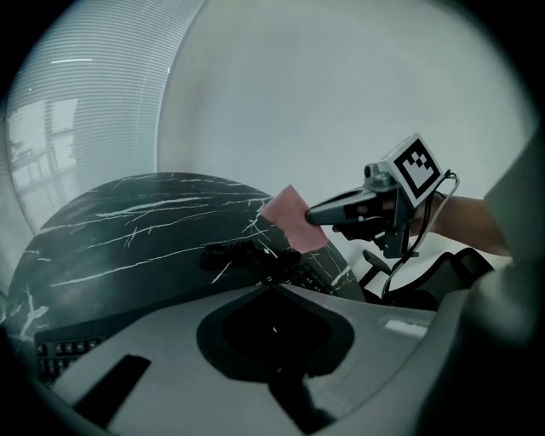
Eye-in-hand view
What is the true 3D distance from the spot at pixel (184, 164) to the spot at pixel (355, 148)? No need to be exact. 1261 mm.
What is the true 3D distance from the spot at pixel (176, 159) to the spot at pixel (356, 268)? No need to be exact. 1535 mm.
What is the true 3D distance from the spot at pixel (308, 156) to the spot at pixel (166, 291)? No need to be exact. 695 mm.
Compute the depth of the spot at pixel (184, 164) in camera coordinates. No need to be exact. 964 mm.
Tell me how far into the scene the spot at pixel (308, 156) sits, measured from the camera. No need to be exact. 590 mm.
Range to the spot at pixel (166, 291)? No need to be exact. 129 mm.
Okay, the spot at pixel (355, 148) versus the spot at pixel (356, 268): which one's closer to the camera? The spot at pixel (355, 148).
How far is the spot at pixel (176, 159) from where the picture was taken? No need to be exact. 894 mm.
